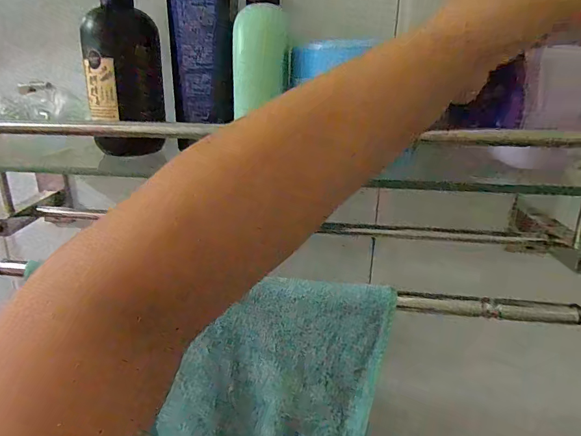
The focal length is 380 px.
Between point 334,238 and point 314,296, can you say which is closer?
point 314,296

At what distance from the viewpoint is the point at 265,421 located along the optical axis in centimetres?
36.2

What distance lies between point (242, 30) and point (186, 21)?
1.80 inches

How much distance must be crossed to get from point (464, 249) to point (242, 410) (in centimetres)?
27.8

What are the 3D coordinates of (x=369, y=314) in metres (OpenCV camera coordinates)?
(0.061, 0.077, 0.315)

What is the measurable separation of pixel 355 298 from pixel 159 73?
0.255 metres

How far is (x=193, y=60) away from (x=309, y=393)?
0.300 metres

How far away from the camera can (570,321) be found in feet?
1.007

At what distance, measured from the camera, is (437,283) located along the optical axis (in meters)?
0.435

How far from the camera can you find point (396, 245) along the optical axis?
16.85 inches

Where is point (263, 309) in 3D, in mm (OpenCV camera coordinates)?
(-24, 76, 319)

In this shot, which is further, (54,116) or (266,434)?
(266,434)

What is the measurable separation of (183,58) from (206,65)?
20mm

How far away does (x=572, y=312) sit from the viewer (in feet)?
1.004

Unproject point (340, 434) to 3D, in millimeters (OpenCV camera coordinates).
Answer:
(43, 194, 359)

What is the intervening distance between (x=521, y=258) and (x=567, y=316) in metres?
0.117

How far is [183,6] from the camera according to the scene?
281mm

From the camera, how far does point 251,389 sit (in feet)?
1.155

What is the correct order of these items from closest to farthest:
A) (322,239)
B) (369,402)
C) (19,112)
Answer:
(19,112) → (369,402) → (322,239)

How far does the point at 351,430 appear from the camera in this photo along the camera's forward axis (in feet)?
1.165

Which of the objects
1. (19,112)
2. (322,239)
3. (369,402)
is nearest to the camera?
(19,112)

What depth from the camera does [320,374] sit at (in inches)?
13.40

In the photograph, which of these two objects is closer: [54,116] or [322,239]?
[54,116]
